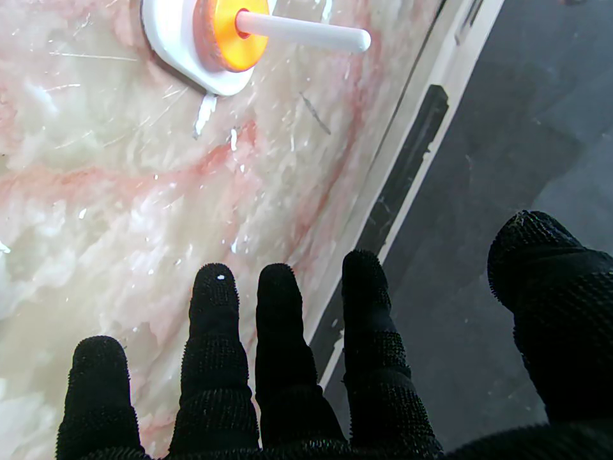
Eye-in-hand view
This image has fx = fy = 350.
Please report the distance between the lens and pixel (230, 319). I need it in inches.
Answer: 4.3 inches
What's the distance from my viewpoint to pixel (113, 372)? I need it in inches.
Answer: 4.2 inches
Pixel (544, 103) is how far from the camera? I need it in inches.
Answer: 20.1 inches
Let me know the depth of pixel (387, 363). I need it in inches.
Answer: 4.2 inches
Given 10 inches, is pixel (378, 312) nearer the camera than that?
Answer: yes
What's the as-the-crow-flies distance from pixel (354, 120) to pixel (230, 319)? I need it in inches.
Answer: 16.0 inches
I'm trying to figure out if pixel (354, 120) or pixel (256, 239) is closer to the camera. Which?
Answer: pixel (256, 239)
